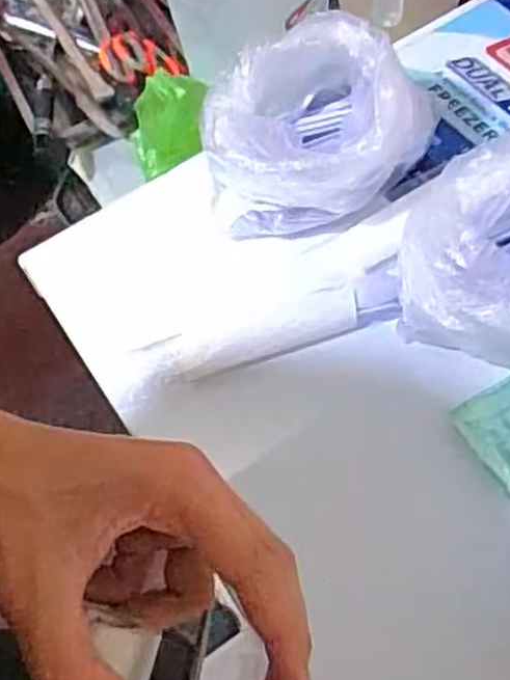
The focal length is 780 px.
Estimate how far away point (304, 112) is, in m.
0.544
